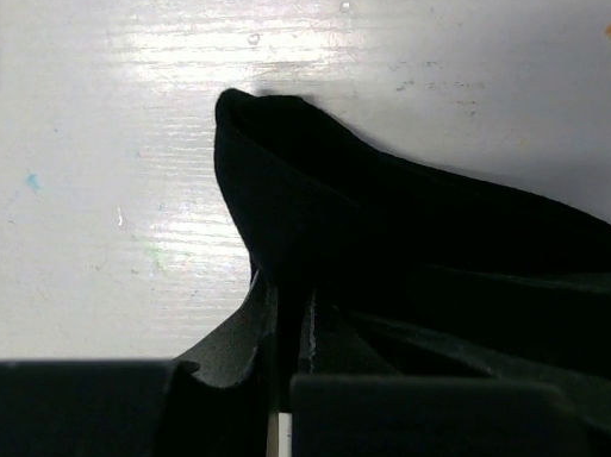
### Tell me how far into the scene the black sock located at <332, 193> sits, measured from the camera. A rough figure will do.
about 129 millimetres

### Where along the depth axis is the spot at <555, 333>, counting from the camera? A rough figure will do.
about 122 millimetres

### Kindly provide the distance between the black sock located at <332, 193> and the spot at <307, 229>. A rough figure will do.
about 12 millimetres

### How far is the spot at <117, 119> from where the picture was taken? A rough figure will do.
about 170 millimetres

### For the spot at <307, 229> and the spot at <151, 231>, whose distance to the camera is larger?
the spot at <151, 231>

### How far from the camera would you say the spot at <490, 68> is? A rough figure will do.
about 141 millimetres

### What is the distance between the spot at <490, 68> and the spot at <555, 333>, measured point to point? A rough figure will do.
about 80 millimetres

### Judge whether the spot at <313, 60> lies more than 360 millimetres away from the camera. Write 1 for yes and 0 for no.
0

